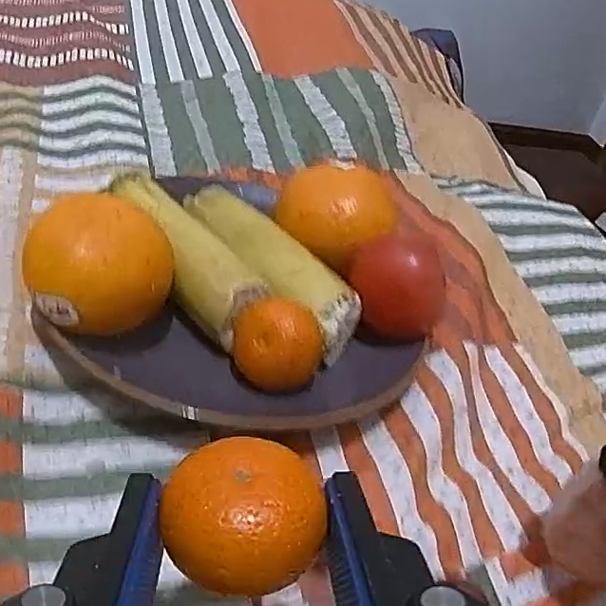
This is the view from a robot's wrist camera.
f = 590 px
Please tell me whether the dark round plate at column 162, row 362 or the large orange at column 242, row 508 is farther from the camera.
The dark round plate sits farther back.

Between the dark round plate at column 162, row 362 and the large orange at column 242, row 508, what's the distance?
About 14.9 cm.

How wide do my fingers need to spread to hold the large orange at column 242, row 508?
3.2 cm, roughly.

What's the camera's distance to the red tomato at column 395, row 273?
Depth: 26.0 cm.

